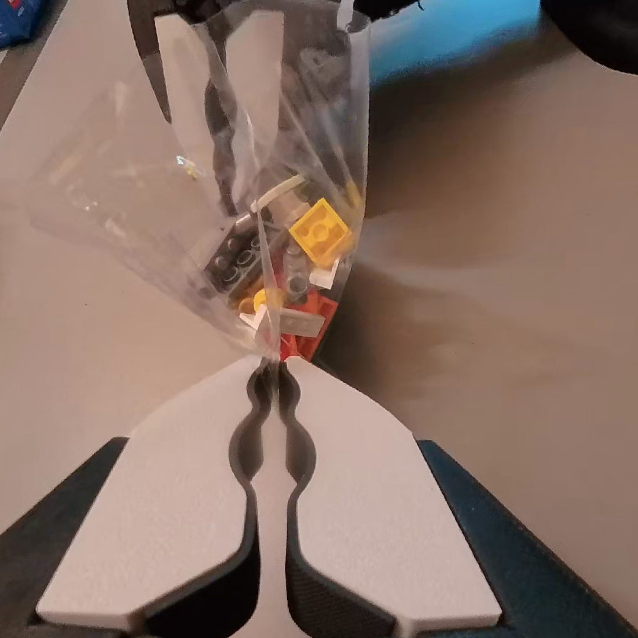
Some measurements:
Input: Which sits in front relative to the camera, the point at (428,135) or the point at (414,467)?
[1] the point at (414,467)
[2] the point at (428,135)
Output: 1
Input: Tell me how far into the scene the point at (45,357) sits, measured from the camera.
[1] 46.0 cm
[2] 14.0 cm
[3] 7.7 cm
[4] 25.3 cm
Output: 4
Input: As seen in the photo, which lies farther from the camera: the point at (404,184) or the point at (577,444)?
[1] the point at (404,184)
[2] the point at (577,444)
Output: 1
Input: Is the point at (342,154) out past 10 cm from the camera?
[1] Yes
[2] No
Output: 1
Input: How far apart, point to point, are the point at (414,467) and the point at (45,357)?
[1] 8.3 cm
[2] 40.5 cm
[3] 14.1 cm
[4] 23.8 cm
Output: 4
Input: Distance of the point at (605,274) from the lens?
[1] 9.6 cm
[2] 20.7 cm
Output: 2
